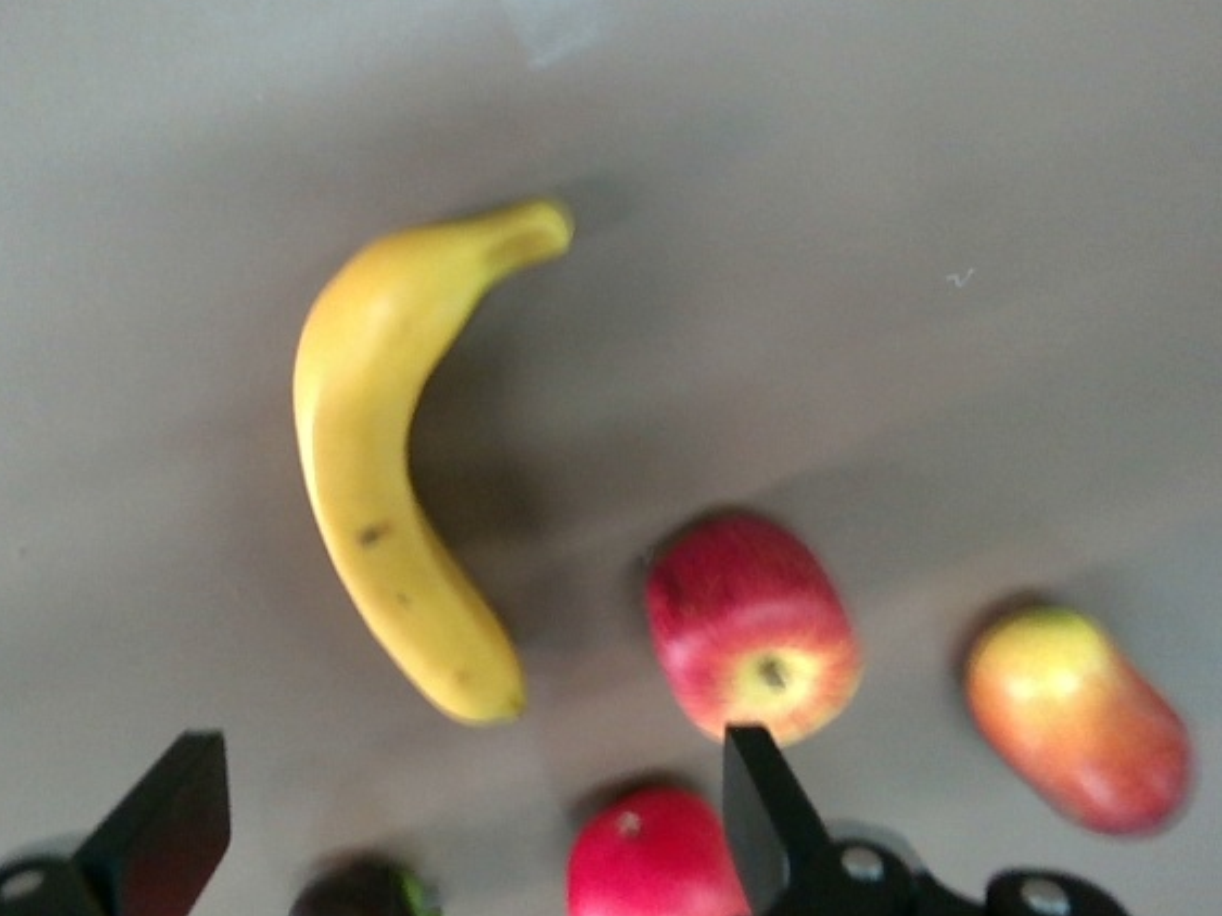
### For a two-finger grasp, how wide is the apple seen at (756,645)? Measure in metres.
approximately 0.060 metres

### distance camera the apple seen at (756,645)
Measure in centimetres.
approximately 25.8 centimetres

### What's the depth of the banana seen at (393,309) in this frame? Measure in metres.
approximately 0.230 metres

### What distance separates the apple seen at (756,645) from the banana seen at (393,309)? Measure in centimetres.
approximately 14.8 centimetres

